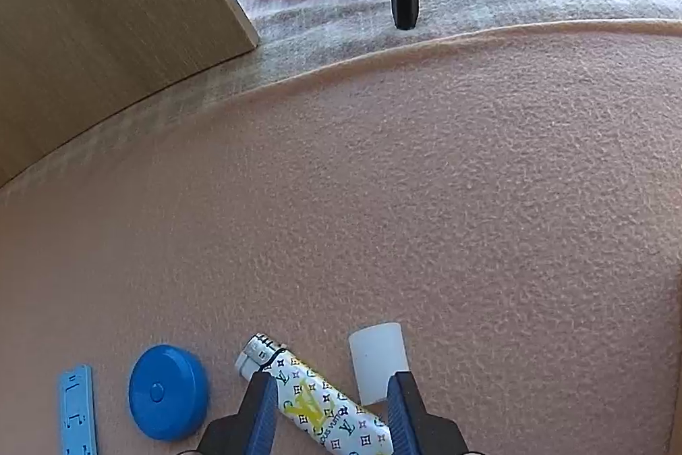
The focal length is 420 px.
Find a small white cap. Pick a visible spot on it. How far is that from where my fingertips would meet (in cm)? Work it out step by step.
Where the fingertips would meet: pixel (334, 392), depth ≈ 12.9 cm
Small white cap: pixel (379, 361), depth ≈ 15.8 cm
Forward = object depth − fingertip depth = 15.8 − 12.9 = 2.9 cm
Right of the fingertips ≈ 1.8 cm
Down from the fingertips ≈ -0.4 cm
Distance = √(forward² + right² + down²) = √(2.9² + 1.8² + (-0.4)²) = 3.4 cm
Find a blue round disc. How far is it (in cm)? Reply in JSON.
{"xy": [167, 392], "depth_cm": 19.0}
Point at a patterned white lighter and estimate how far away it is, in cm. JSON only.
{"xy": [321, 410], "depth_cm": 16.1}
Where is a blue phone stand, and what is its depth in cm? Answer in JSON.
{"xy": [78, 421], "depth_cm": 22.2}
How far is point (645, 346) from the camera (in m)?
0.126
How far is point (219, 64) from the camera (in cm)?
28.5
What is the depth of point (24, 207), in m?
0.363
